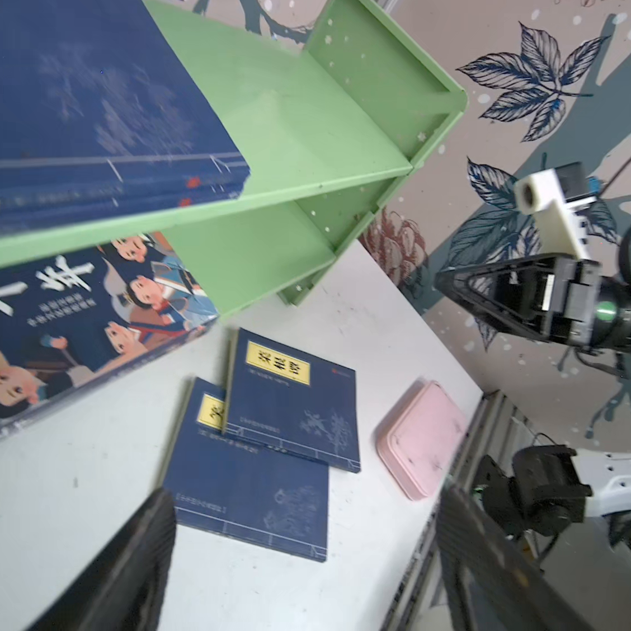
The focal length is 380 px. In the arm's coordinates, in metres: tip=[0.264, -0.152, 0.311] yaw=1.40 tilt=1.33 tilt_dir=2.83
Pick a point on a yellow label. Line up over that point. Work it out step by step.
Yellow label: at (268, 359)
Going straight down, the gripper lands: below the image
Error right in the image: about 0.111 m
Error up in the image: about 0.265 m
Image right, in the arm's axes = (cos(yaw), sin(yaw)) = (cos(1.40), sin(1.40)) = (0.170, 0.985)
Image up, in the arm's axes = (-sin(yaw), cos(yaw)) = (-0.985, 0.170)
Move = error right * image right + error up * image up = 0.111 * (0.170, 0.985) + 0.265 * (-0.985, 0.170) = (-0.242, 0.154) m
Target = tip + move = (0.264, -0.152) + (-0.242, 0.154) = (0.022, 0.002) m
Length of the move = sqrt((-0.242)^2 + 0.154^2) = 0.287 m
Already lined up (within 0.02 m)? 0.287 >= 0.02, so no
